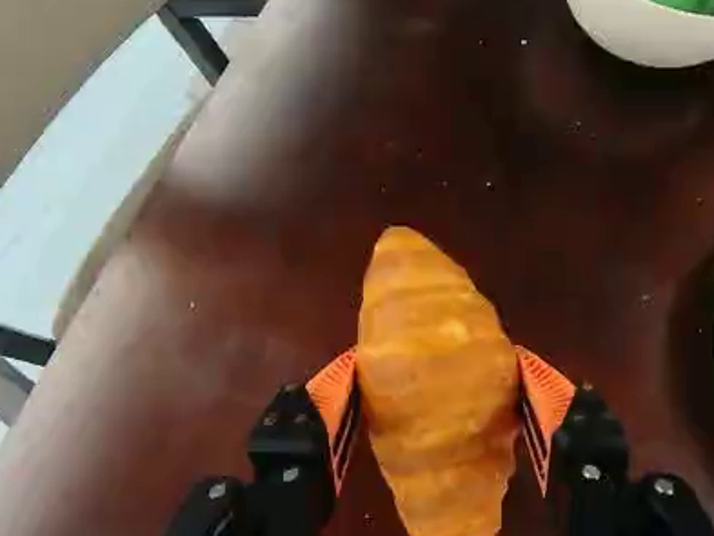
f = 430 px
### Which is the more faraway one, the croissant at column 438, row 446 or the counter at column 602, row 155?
the counter

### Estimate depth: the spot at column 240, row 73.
34.1 cm

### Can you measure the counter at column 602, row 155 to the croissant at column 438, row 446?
23.5 cm

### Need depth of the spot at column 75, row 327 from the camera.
28.1 cm

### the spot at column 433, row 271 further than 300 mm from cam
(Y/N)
N

